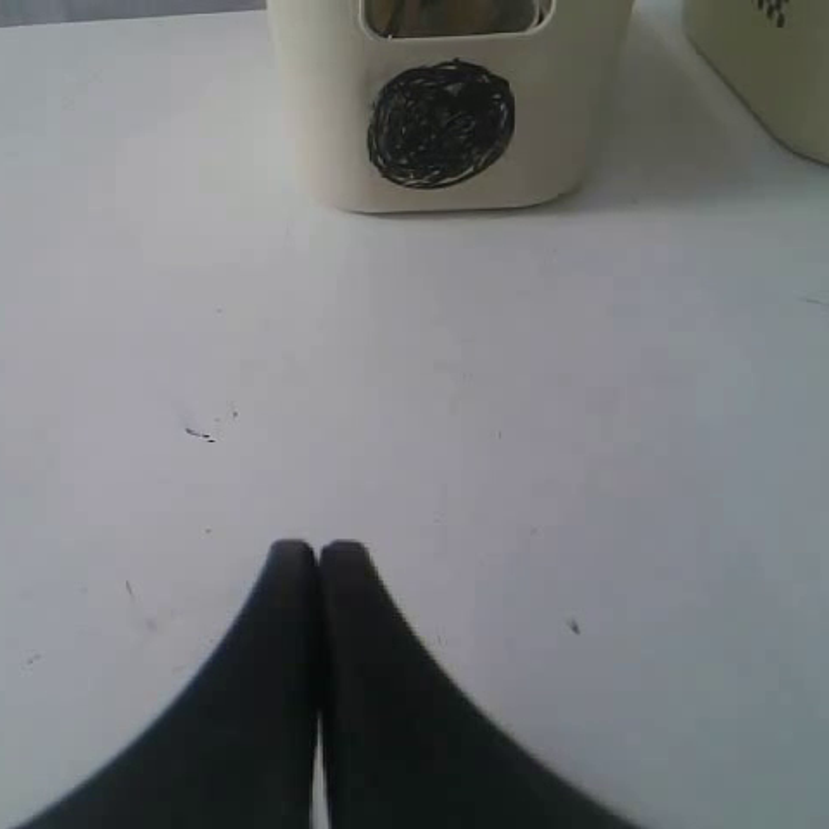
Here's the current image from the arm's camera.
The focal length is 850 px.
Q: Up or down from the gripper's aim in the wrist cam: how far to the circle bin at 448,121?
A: 46 millimetres up.
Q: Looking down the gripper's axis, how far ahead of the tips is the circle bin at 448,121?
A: Around 275 millimetres.
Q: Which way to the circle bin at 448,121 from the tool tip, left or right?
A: Right.
